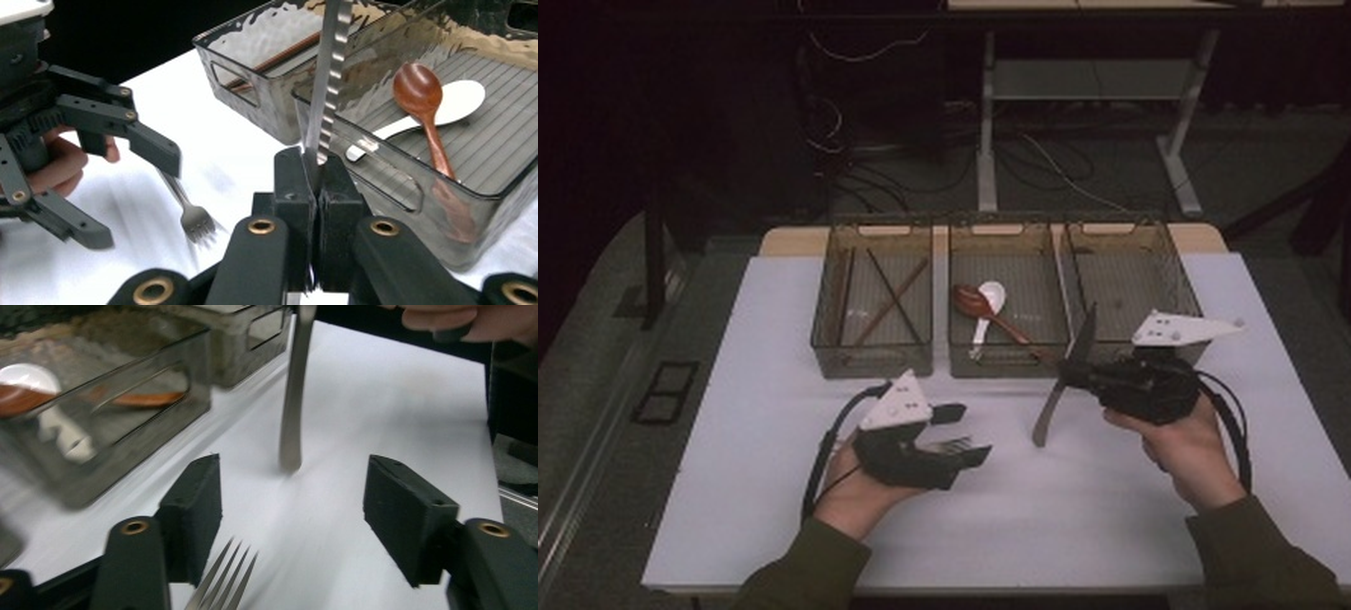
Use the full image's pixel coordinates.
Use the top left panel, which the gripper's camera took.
Input: What depth would a depth sensor at the camera report for the brown spoon at <423, 103> (inches)? Spell it out.
Output: eleven inches
Input: Camera distance of the white spoon at <452, 107> (inches)? Spell it out.
Output: eleven inches
Input: Is point <0, 33> less than 10 inches from the camera? True or false?
Output: true
Input: Camera distance of point <92, 5> (inches)? Spell it out.
Output: twenty-two inches
Input: How much distance separates the camera from point <370, 18> (inches)? Spell it out.
Output: eighteen inches
Input: Work out which of point <445, 193> and point <172, 152> is closer to the camera.
Output: point <445, 193>
Input: how far away is point <281, 123> from the camera in this shot
I need it in inches. Spell it out.
Output: twelve inches
Input: Say whether point <17, 223> is located less than 30 inches from the camera that shot this. True or false?
Output: true
